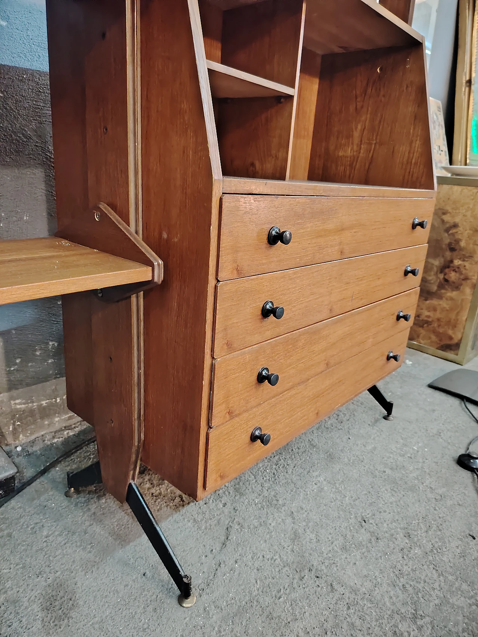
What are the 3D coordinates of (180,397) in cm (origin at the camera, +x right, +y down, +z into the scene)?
(-12, 16, 89)

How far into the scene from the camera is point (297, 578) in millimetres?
1046

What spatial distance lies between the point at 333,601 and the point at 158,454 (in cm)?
54

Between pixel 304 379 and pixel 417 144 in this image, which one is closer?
pixel 304 379

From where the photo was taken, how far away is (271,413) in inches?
40.4

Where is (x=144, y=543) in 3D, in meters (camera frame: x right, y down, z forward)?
(-0.24, 0.58, 1.11)

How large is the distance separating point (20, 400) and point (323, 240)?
1.04 m

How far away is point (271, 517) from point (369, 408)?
31.4 inches

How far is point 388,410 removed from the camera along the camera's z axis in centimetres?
175

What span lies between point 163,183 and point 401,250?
85 centimetres

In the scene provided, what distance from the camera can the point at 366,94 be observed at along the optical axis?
1.43 metres

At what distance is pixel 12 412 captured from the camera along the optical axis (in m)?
1.34

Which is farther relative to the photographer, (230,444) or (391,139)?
(391,139)

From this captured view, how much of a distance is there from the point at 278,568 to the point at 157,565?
11.8 inches

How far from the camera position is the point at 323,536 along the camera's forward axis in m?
1.18

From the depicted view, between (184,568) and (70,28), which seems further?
(184,568)

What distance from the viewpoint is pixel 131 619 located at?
0.92m

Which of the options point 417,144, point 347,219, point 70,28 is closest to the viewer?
point 70,28

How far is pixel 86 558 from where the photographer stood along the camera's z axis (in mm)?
1054

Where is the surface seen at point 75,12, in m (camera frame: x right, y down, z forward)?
(-0.32, -0.61, 0.85)

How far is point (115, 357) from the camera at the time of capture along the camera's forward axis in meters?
0.95

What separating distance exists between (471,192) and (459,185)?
2.7 inches

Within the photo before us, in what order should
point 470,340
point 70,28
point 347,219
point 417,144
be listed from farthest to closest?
1. point 470,340
2. point 417,144
3. point 347,219
4. point 70,28
